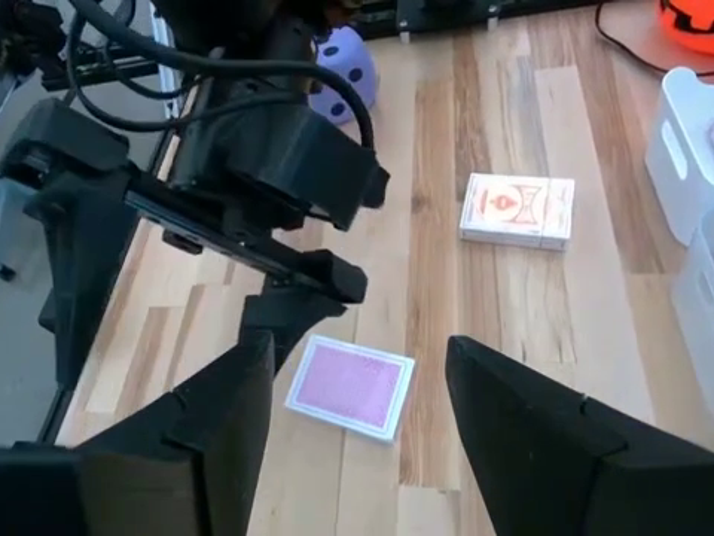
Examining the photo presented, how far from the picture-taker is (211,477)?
0.205ft

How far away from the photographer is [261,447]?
9.2 centimetres

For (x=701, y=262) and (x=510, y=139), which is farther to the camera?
(x=510, y=139)

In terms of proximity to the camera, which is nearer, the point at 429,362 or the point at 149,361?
the point at 429,362

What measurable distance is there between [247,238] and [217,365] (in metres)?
0.151

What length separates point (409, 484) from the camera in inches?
14.13

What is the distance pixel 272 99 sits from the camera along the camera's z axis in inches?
8.54

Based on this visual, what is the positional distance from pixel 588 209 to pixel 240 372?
0.445 meters

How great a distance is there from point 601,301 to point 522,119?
8.72 inches

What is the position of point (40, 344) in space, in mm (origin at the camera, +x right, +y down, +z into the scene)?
(-1071, 260, 1544)

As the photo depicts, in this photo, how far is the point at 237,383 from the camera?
0.252ft

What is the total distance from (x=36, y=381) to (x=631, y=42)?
68.16 inches

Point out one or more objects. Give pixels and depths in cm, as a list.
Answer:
- pink-backed card pack [350,383]: 39.2 cm

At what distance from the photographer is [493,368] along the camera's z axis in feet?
0.289

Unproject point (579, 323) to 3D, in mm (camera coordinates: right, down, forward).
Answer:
(176, 45, 401)

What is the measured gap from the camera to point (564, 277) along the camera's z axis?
16.72 inches

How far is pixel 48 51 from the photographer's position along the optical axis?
2.328ft

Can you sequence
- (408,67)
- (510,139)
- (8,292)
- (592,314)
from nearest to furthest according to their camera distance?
(592,314) < (510,139) < (408,67) < (8,292)
